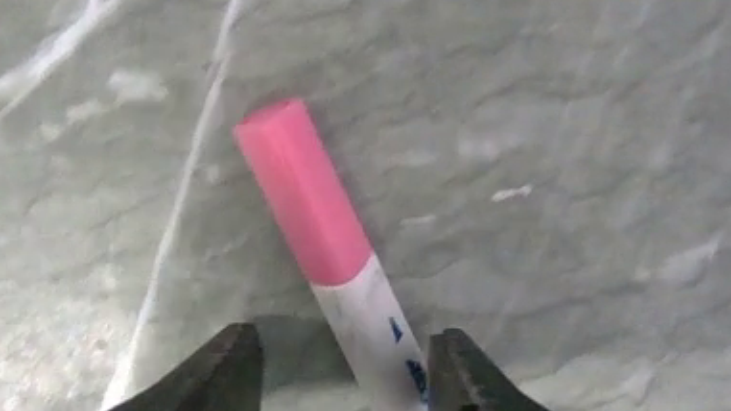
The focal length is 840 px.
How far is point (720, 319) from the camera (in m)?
0.17
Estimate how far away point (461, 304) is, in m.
0.16
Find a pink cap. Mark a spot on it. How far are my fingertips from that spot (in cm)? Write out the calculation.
Where the fingertips would meet: pixel (341, 348), depth ~ 14.9 cm
Pink cap: pixel (277, 133), depth ~ 13.3 cm
Ahead = object depth - fingertip depth = 13.3 - 14.9 = -1.6 cm
Right of the fingertips ~ -1.0 cm
Down from the fingertips ~ -3.6 cm
Distance = sqrt(ahead**2 + right**2 + down**2) = sqrt((-1.6)**2 + (-1.0)**2 + (-3.6)**2) = 4.1 cm
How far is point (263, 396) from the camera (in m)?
0.16
